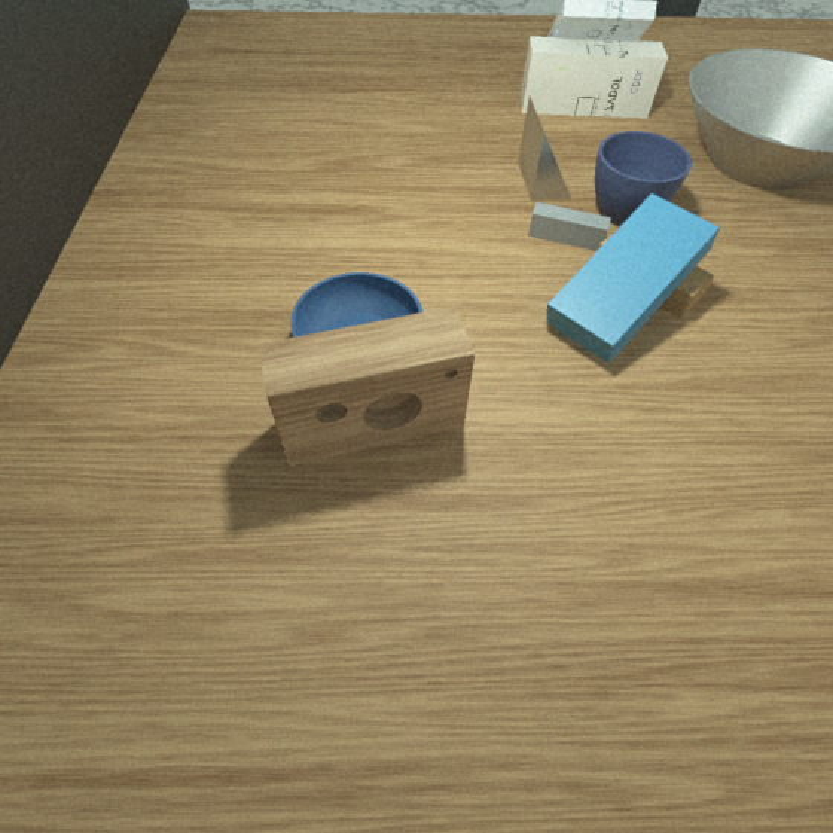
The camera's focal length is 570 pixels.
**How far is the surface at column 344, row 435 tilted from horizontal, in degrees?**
around 90 degrees

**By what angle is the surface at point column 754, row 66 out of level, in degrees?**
around 58 degrees

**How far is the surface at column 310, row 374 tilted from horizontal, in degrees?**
around 0 degrees

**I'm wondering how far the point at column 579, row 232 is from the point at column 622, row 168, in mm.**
around 92 mm

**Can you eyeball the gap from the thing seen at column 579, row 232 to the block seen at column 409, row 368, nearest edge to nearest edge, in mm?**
around 173 mm

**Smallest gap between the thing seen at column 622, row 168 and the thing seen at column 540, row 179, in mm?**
around 22 mm

